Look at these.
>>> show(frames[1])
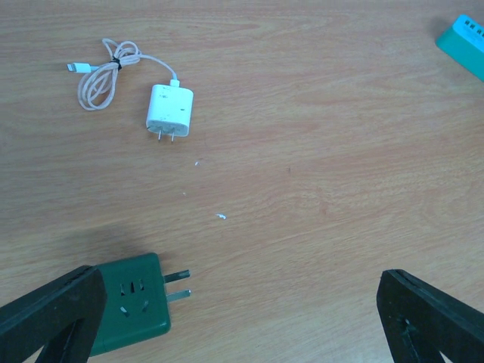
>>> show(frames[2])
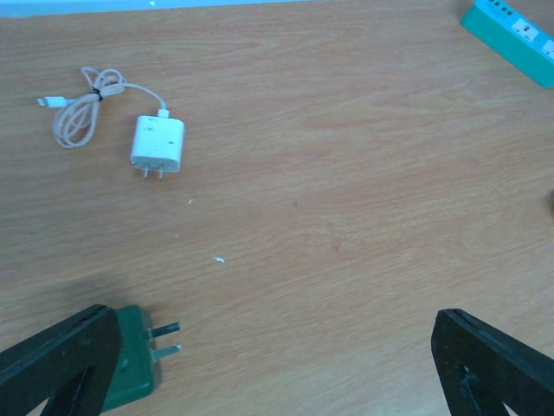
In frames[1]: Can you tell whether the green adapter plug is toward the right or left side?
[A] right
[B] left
B

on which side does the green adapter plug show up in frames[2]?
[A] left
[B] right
A

